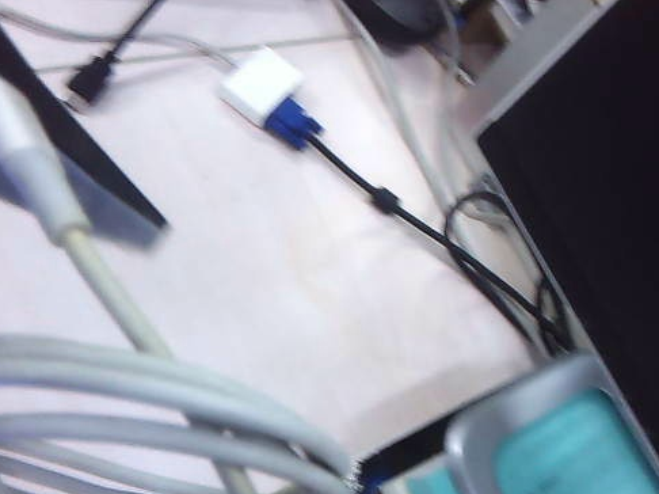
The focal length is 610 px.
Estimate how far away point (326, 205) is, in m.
0.47
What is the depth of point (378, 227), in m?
0.48
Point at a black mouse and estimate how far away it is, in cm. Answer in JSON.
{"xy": [397, 7], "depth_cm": 53.6}
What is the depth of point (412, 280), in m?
0.48
